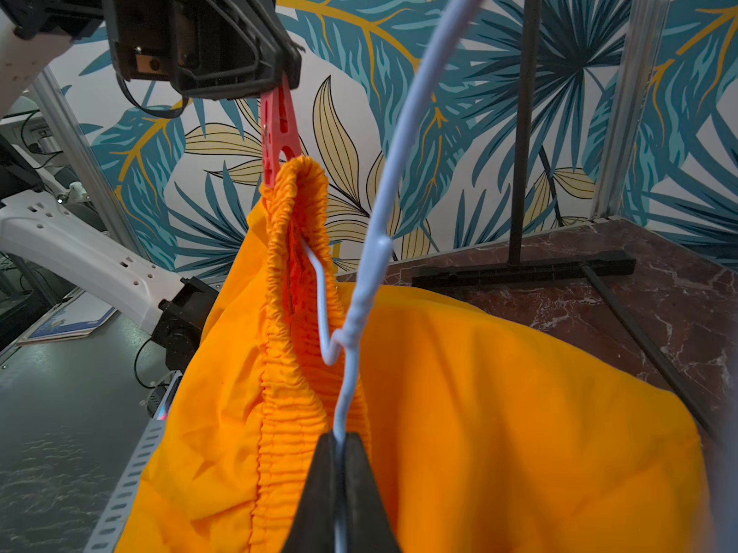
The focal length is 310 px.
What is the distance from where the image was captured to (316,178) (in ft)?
0.395

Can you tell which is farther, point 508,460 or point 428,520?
point 508,460

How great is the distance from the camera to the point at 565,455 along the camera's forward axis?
6.47 inches

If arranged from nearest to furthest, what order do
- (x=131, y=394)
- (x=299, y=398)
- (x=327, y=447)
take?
1. (x=327, y=447)
2. (x=299, y=398)
3. (x=131, y=394)

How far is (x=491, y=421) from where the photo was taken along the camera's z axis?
17.0cm

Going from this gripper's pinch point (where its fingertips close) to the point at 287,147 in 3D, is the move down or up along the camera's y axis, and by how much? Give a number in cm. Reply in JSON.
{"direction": "up", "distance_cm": 11.6}

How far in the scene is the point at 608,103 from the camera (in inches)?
24.77

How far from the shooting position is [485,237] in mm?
740

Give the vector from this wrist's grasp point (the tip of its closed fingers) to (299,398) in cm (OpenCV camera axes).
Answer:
(-1.6, -0.8, 1.5)

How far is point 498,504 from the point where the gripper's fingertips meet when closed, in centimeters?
10.3

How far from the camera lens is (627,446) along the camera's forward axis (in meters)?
0.167

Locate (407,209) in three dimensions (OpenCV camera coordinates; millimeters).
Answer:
(79, -135, 682)

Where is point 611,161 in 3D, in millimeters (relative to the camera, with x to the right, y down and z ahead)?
(473, -212, 664)

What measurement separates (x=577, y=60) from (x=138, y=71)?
27.44 inches

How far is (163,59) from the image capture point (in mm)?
173

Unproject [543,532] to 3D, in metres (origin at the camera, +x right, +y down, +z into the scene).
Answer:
(0.077, 0.108, 0.150)

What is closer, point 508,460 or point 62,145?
point 508,460

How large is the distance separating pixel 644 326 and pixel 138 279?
2.069 ft

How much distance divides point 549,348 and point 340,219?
0.529 meters

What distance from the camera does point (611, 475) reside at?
161 mm

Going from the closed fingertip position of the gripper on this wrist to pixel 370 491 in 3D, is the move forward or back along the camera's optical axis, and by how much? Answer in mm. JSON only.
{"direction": "back", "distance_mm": 25}

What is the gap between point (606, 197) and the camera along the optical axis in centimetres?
70.2

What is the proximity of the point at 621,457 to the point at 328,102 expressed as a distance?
0.582m

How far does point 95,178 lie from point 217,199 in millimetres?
230

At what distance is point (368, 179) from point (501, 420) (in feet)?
1.764

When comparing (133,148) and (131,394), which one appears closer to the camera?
(131,394)

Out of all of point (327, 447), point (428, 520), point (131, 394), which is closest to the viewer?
point (327, 447)
